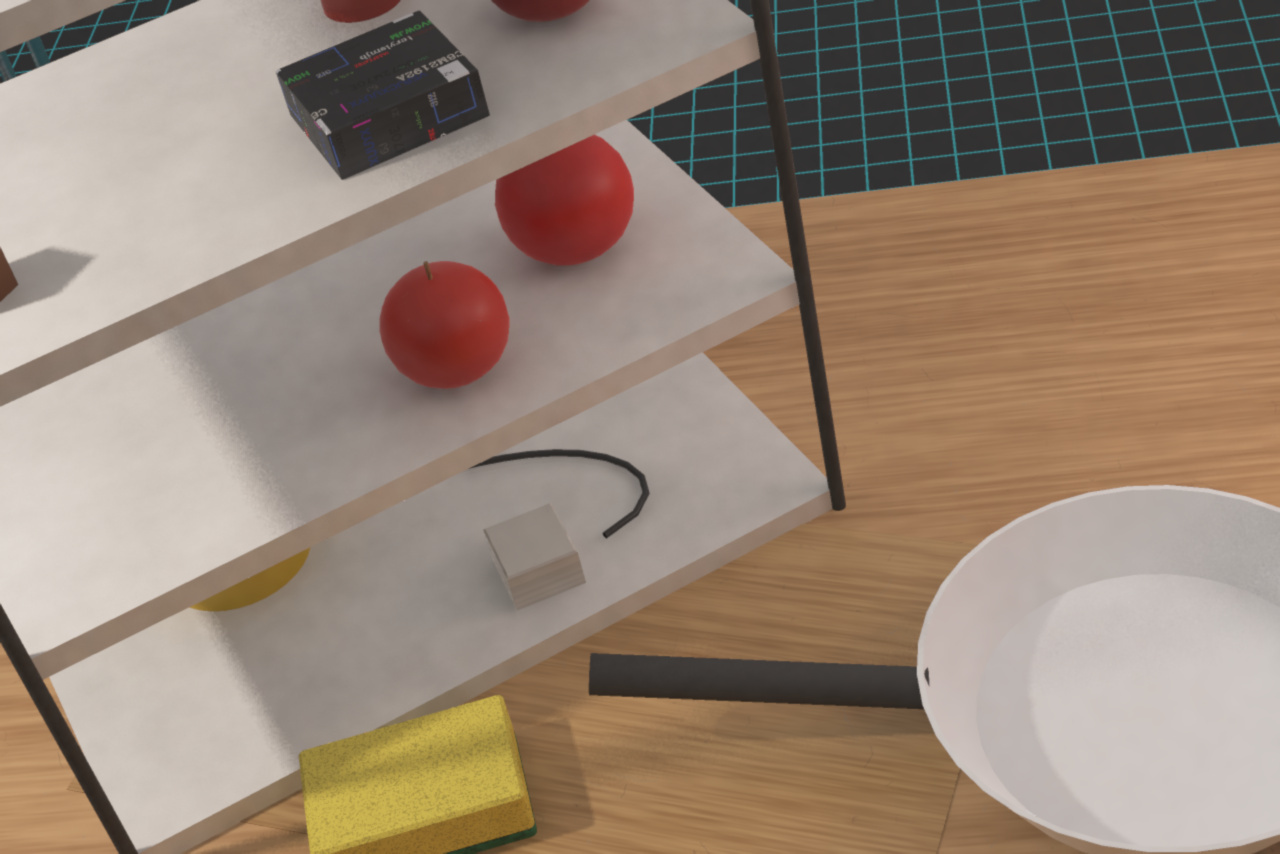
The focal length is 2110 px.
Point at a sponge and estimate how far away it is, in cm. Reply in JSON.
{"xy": [420, 786], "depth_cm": 108.2}
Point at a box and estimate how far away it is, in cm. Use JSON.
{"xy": [382, 94], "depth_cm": 97.9}
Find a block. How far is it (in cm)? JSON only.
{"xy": [534, 556], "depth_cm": 118.1}
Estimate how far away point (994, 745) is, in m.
1.076
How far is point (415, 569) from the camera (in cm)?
123.0
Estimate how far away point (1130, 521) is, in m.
1.138
